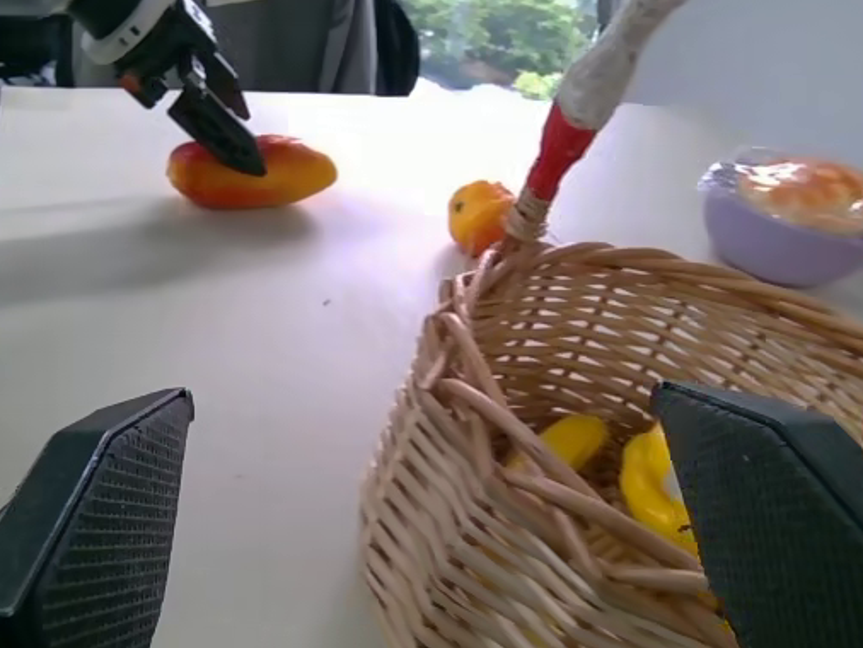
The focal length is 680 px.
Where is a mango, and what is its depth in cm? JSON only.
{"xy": [299, 173], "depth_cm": 46.4}
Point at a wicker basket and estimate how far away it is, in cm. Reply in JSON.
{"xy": [553, 635], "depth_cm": 15.8}
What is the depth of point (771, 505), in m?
0.074
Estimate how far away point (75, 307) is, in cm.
36.2
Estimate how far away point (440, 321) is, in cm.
20.5
